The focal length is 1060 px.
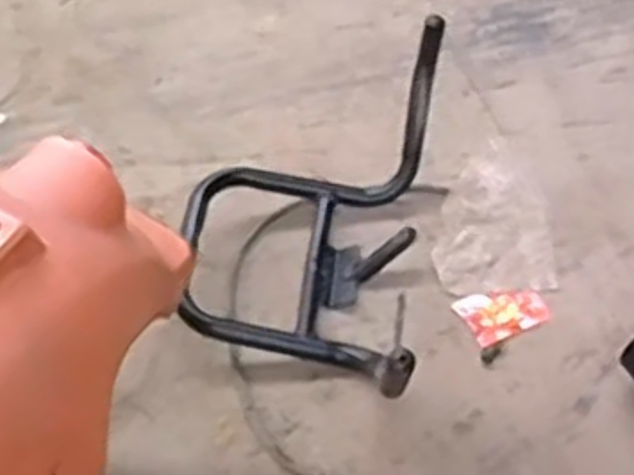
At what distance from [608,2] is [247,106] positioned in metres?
0.397

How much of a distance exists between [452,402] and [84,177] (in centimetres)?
38.8

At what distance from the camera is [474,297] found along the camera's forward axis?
2.944 feet

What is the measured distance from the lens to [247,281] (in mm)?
935

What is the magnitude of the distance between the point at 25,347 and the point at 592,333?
513 millimetres

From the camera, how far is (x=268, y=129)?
1.033 m

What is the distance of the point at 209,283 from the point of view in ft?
3.062

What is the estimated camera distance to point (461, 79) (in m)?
1.048

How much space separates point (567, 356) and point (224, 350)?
0.280m

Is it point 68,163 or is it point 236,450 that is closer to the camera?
point 68,163

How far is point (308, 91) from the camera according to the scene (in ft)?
3.436

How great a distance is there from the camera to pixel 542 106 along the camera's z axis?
3.349 feet

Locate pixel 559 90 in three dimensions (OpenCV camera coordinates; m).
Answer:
(0.240, -0.146, 1.032)

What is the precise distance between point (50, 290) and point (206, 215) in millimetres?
417

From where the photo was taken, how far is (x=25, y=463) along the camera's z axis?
504 mm

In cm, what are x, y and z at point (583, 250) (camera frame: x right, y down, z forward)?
(23.1, 1.2, 90.8)

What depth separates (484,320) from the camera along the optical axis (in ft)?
2.886

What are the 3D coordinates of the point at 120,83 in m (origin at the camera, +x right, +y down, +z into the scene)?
(-0.197, -0.157, 1.096)

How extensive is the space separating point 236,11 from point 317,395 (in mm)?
482
